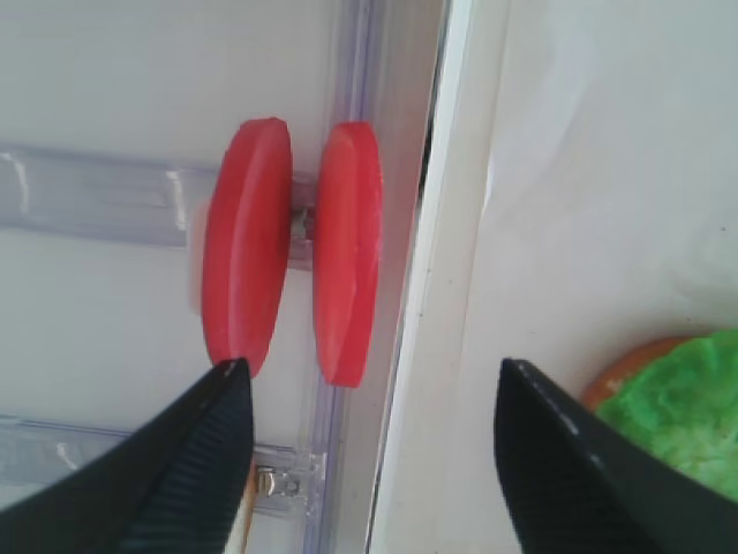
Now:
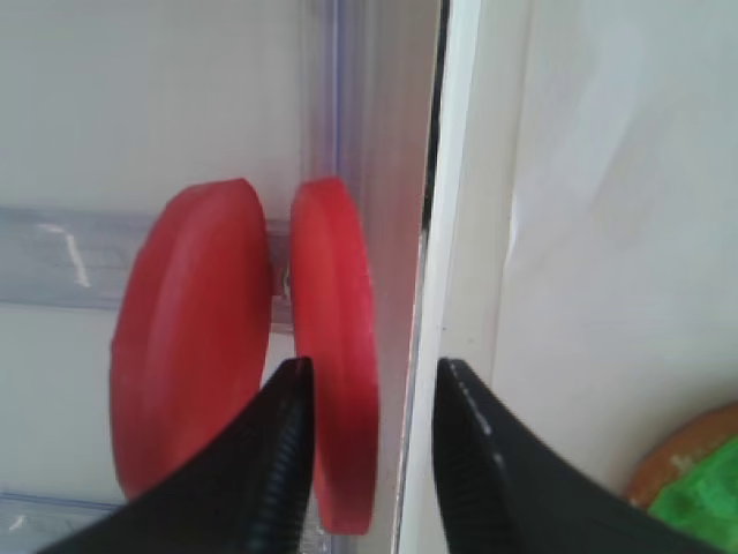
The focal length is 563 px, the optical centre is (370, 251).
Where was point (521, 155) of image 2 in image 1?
[497, 127]
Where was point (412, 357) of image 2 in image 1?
[402, 294]
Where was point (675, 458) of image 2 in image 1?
[610, 382]
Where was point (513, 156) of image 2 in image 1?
[491, 127]
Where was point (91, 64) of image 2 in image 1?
[160, 35]
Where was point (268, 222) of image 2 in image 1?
[293, 171]
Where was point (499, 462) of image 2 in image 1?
on the gripper
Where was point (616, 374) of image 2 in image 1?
[565, 313]
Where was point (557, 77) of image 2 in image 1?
[525, 67]
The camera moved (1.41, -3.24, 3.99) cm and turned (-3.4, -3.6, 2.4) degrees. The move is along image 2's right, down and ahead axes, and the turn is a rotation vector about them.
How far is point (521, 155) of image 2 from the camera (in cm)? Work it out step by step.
Match in image 1: (497, 127)
Lens distortion: small
Corrected for the turn = (497, 127) rotated by (3.4, 3.6, -2.4) degrees = (531, 83)
Disparity in y = 83 − 155 = -72 px
Pixels from centre = 83 − 251 = -168 px
Depth = (focal length × move down − pixels from centre × move ahead) ÷ disparity = (563 × (-3.24) − (-168) × 3.99) ÷ (-72) = (-1824.12 − (-670.32)) ÷ (-72) = -1153.8 ÷ (-72) = 16.0 cm
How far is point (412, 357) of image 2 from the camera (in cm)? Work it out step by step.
Match in image 1: (402, 294)
Lens distortion: small
Corrected for the turn = (402, 294) rotated by (3.4, 3.6, -2.4) degrees = (439, 259)
Disparity in y = 259 − 357 = -98 px
Pixels from centre = 259 − 251 = 8 px
Depth = (focal length × move down − pixels from centre × move ahead) ÷ disparity = (563 × (-3.24) − 8 × 3.99) ÷ (-98) = (-1824.12 − 31.92) ÷ (-98) = -1856.04 ÷ (-98) = 18.9 cm
